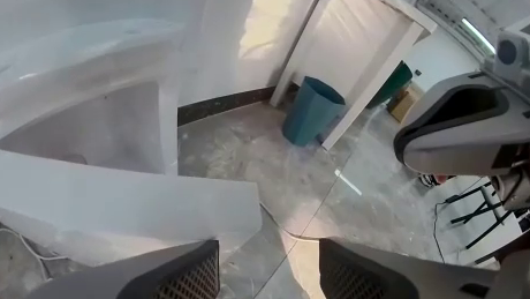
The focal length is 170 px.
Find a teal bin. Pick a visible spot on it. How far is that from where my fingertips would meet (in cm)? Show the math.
Where the fingertips would meet: at (281, 238), depth ≈ 11.0 cm
Teal bin: at (315, 110), depth ≈ 71.1 cm
Forward = object depth − fingertip depth = 71.1 − 11.0 = 60.1 cm
Right of the fingertips ≈ 18.7 cm
Down from the fingertips ≈ -25.7 cm
Straight-line distance = √(forward² + right² + down²) = √(60.1² + 18.7² + (-25.7)²) = 68.0 cm
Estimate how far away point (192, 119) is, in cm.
69.0
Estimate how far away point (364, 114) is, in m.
1.77
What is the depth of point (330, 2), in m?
0.63
